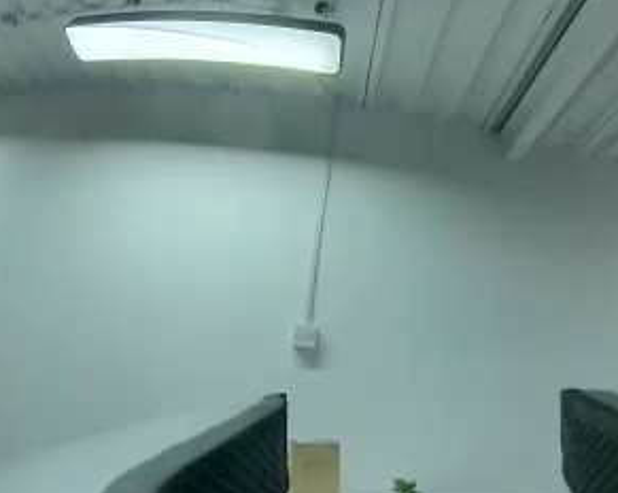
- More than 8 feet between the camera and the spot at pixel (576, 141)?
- Nope.
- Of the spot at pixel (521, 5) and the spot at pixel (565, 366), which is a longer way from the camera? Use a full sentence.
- In terms of distance to the camera, between the spot at pixel (521, 5) and the spot at pixel (565, 366) the larger belongs to the spot at pixel (565, 366).
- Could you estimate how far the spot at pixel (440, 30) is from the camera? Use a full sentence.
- From the viewpoint of this photo, the spot at pixel (440, 30) is 3.9 feet away.
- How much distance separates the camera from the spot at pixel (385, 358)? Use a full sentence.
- The spot at pixel (385, 358) has a depth from the camera of 4.0 feet.
